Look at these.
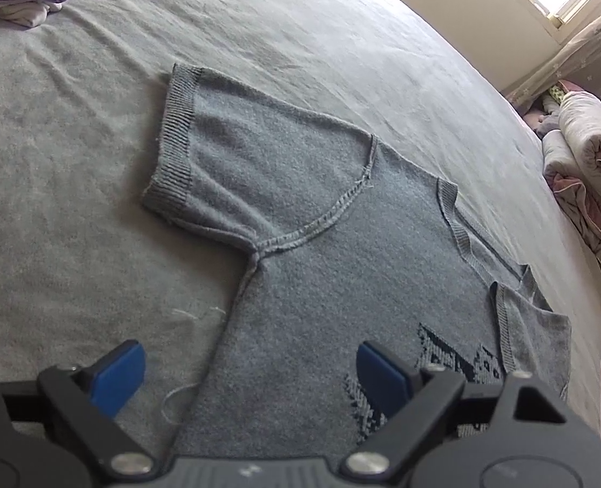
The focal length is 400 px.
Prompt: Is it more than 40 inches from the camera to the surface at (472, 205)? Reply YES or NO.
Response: NO

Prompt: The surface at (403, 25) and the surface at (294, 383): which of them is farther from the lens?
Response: surface at (403, 25)

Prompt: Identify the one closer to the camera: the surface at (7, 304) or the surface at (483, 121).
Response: surface at (7, 304)

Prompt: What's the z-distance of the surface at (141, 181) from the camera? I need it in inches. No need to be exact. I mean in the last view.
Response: 8

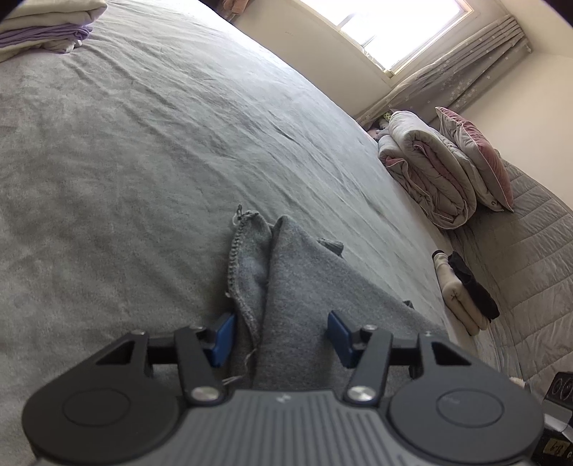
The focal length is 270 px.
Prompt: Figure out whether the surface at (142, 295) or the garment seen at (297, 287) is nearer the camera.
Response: surface at (142, 295)

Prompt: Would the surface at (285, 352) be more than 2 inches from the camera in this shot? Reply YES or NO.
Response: YES

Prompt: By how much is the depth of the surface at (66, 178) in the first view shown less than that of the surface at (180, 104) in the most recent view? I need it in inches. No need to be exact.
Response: 3

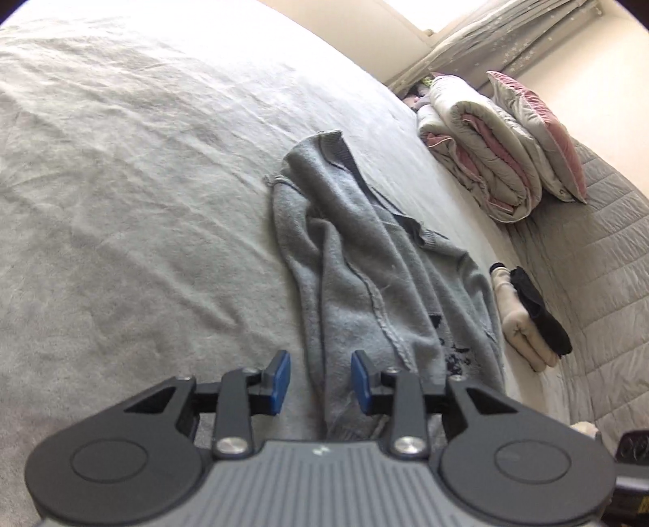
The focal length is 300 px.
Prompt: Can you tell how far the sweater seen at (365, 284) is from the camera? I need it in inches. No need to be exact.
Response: 8

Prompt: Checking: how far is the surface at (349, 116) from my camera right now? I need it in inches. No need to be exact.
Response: 20

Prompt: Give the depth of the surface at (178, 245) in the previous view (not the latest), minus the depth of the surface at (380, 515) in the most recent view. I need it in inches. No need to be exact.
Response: 4

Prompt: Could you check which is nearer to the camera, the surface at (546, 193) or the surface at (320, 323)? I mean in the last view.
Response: surface at (320, 323)

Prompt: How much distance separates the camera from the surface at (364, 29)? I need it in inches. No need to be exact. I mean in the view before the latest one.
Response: 70

